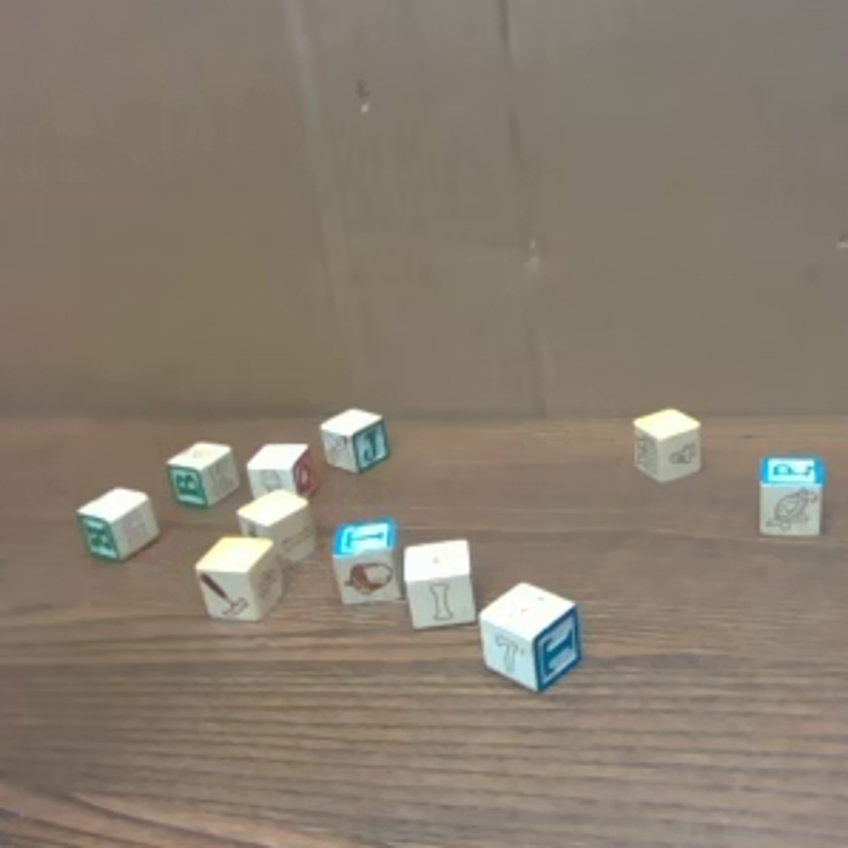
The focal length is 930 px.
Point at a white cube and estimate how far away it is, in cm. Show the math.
Pixel: (436, 564)
Edge pixels: (434, 546), (444, 625)
Apparent size = sqrt((444 - 434)^2 + (625 - 546)^2) = 80 px
Real size ≈ 3.8 cm
Distance from the camera = focal length * real size / apparent size = 930 * 3.8 / 80 = 44.2 cm
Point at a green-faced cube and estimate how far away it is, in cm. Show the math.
Pixel: (120, 527)
Edge pixels: (83, 537), (153, 513)
Apparent size = sqrt((153 - 83)^2 + (537 - 513)^2) = 74 px
Real size ≈ 4.2 cm
Distance from the camera = focal length * real size / apparent size = 930 * 4.2 / 74 = 52.8 cm
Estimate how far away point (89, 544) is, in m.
0.55
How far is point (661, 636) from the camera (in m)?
0.41
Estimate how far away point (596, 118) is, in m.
0.56
